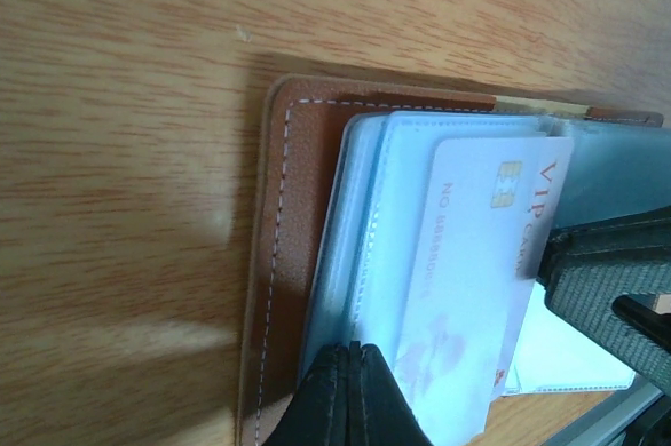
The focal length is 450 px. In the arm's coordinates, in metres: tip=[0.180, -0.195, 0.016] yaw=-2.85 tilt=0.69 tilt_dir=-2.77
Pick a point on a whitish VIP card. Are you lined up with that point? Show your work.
Whitish VIP card: pixel (482, 176)
Spot straight below the gripper: (323, 346)
Error right in the picture ~ 0.034 m
Error up in the picture ~ 0.038 m
Picture right, in the arm's axes = (cos(yaw), sin(yaw)) = (cos(-2.85), sin(-2.85)) = (-0.958, -0.287)
Picture up, in the arm's axes = (-sin(yaw), cos(yaw)) = (0.287, -0.958)
Move = error right * picture right + error up * picture up = 0.034 * (-0.958, -0.287) + 0.038 * (0.287, -0.958) = (-0.022, -0.046) m
Goal = tip + move = (0.180, -0.195) + (-0.022, -0.046) = (0.158, -0.241) m
Distance to move = sqrt((-0.022)**2 + (-0.046)**2) = 0.051 m
Lined up (within 0.02 m)? 0.051 >= 0.02, so no
